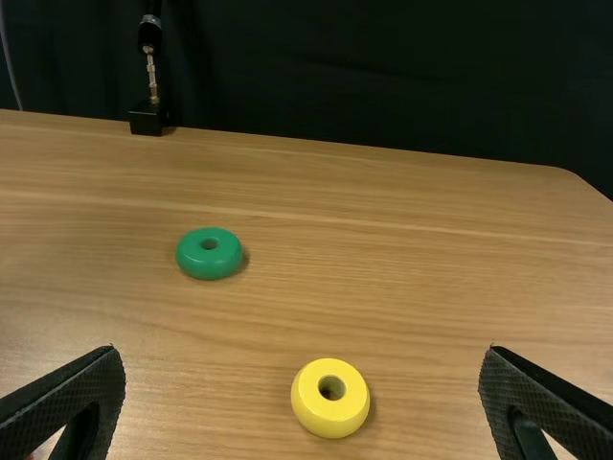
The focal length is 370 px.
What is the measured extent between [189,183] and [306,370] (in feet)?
0.973

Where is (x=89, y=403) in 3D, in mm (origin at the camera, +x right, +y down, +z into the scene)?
(-47, 38, 81)

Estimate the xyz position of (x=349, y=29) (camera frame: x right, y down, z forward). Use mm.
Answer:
(81, -338, 615)

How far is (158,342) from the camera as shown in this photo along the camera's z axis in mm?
266

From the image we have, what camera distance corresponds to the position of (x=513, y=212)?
476 mm

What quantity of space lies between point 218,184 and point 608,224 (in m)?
0.502

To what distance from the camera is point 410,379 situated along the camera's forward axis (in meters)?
0.262

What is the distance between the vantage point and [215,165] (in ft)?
1.632

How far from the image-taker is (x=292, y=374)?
25.6 centimetres

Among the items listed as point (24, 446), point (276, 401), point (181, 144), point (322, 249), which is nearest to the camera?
point (24, 446)

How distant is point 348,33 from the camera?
61.8 cm

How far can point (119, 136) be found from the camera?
0.541 meters

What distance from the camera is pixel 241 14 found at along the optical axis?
618 mm

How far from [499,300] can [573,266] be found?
124 mm

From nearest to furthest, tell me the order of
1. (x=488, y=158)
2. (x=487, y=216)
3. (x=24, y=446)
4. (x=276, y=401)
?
(x=24, y=446)
(x=276, y=401)
(x=487, y=216)
(x=488, y=158)

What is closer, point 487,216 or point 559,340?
point 559,340

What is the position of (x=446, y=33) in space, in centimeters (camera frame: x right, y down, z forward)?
(24.1, -32.7, 60.5)

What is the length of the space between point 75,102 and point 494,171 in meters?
0.758

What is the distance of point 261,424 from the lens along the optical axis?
0.226m

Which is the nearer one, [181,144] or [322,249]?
[322,249]

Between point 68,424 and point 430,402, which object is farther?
point 430,402

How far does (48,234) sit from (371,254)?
31.2 cm

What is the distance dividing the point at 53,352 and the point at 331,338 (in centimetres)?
19.5
